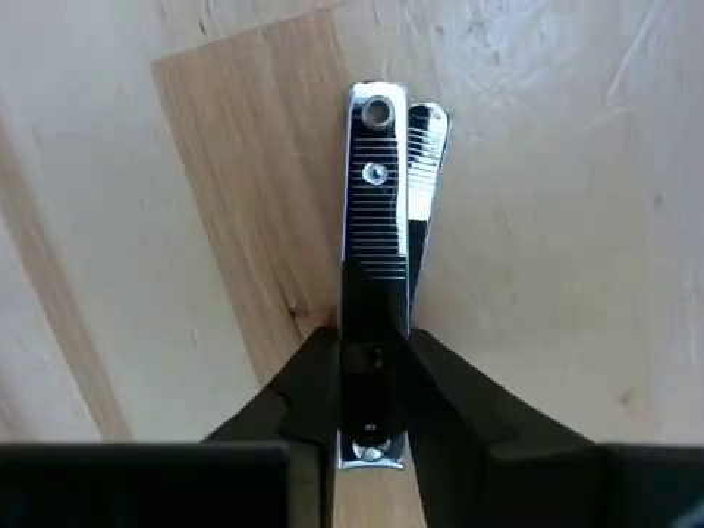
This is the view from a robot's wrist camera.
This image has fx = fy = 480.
The surface at (56, 341) is how far from the camera in centimetres?
approx. 9.7 centimeters

Distance of the surface at (150, 163) from the lens in centimetres?
approx. 8.7 centimeters

Is the surface at (632, 277) out past 7.2 centimeters from the camera? Yes or no?
yes

For this image, determine the depth of the surface at (132, 420). [centimetres]
approx. 10.2 centimeters

Looking at this photo, what's the depth of the surface at (506, 37) in centimetres?
approx. 8.2 centimeters

Tell me the distance from the viewpoint to the surface at (351, 276). [centimetres]
approx. 9.3 centimeters

